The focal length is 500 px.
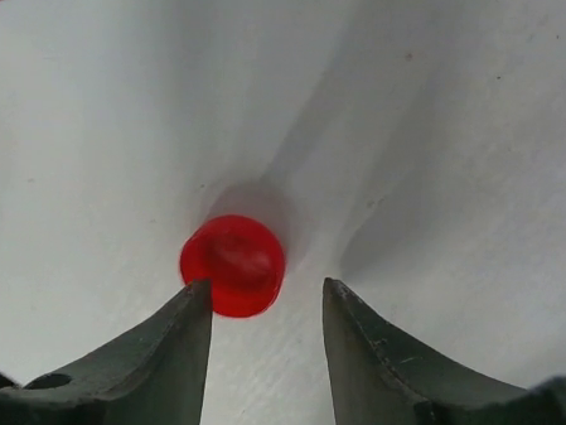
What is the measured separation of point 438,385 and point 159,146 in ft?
0.36

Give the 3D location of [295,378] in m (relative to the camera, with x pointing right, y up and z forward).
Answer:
(0.005, -0.061, 0.177)

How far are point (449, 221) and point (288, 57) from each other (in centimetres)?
6.4

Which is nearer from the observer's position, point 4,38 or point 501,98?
point 501,98

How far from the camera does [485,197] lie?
0.14 m

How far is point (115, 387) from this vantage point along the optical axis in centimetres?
6.9

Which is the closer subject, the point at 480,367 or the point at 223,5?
the point at 223,5

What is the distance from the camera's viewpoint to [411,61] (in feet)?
0.41

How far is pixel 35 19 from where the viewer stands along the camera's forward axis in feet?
0.47

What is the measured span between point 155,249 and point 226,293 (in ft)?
0.10

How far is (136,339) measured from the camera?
94mm

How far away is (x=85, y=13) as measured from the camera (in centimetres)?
13.8

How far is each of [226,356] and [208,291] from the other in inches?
2.05

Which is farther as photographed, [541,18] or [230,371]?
[230,371]

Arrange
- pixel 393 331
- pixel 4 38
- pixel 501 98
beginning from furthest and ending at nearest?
pixel 4 38
pixel 501 98
pixel 393 331

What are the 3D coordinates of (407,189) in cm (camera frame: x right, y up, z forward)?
(3.5, 0.6, 14.0)

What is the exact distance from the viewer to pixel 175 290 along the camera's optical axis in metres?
0.17

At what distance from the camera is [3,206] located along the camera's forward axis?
0.17m

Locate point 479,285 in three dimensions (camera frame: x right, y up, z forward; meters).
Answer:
(0.058, -0.022, 0.147)

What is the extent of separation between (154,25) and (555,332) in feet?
0.48

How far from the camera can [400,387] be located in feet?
0.23

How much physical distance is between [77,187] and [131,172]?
0.073 ft

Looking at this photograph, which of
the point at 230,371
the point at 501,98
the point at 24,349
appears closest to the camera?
the point at 501,98
